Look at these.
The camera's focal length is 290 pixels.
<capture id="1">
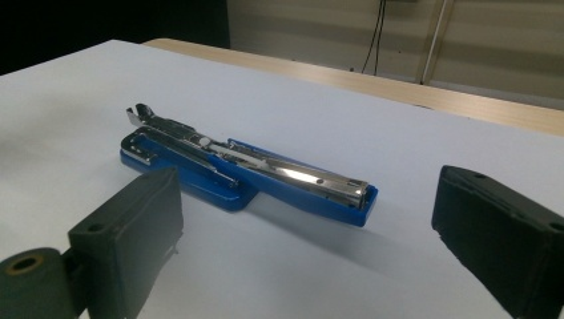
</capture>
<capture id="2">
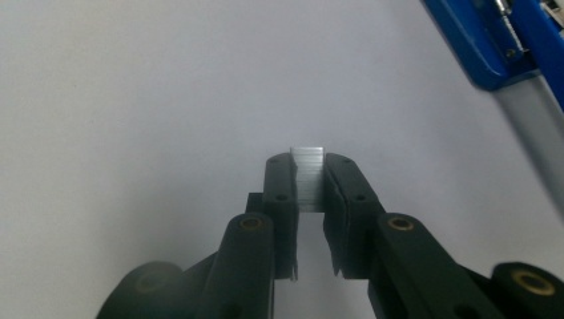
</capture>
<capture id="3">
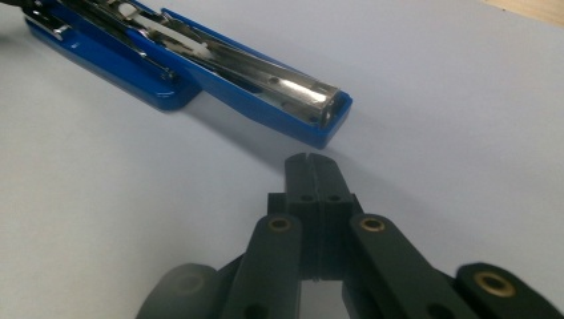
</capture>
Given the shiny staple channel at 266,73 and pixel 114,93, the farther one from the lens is pixel 114,93.
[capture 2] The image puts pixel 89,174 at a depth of 14 cm.
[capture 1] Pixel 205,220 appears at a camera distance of 20 cm.
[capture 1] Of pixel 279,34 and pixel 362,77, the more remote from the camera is pixel 279,34.
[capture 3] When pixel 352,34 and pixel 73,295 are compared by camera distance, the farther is pixel 352,34.
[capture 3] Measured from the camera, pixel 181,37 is 14 cm away.
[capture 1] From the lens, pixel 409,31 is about 123 cm away.
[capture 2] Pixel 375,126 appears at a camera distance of 14 cm.
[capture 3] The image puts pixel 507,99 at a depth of 16 cm.
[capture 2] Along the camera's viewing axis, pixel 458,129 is 14 cm out.
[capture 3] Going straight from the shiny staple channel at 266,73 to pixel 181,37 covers 5 cm.
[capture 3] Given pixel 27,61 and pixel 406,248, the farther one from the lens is pixel 27,61.
